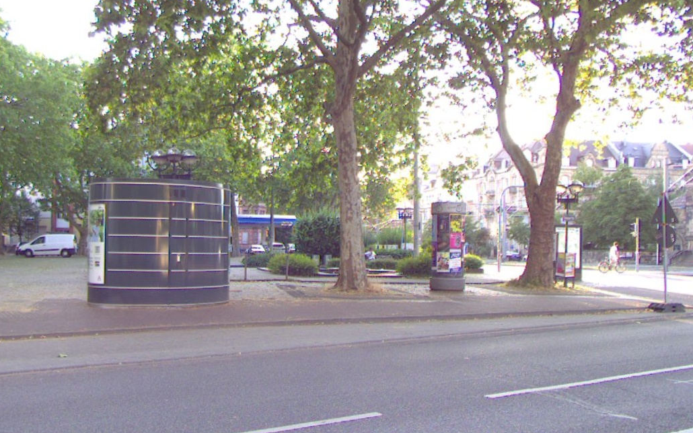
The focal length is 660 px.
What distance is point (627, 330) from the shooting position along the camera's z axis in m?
13.1

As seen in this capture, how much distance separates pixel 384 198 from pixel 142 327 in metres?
50.7

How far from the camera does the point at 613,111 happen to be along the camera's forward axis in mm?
29693

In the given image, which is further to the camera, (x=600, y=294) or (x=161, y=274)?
(x=600, y=294)

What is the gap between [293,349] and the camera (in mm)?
10038

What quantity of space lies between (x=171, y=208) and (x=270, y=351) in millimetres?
5709

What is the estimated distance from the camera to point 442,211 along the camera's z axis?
22.0 metres

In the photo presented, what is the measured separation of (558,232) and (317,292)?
16.4m

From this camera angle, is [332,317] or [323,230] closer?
[332,317]

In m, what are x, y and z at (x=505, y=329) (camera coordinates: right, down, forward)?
(2.99, 2.10, 13.20)

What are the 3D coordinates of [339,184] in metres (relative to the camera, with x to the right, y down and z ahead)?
(-0.27, -0.92, 20.02)

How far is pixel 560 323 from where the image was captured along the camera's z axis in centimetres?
1429

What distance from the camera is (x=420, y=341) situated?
36.7 ft

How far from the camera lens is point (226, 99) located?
2279 cm

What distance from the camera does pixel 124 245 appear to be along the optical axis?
1389cm

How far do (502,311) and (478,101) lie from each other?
14943mm

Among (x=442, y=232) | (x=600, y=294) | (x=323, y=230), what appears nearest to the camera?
(x=600, y=294)

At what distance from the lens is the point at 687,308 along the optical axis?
18230 mm

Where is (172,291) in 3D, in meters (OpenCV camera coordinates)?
(-3.86, 1.60, 14.27)

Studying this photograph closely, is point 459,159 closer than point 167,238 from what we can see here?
No

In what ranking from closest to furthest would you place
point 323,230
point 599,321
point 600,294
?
point 599,321 < point 600,294 < point 323,230

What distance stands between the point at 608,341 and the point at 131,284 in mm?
9261

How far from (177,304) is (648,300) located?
12.4 meters
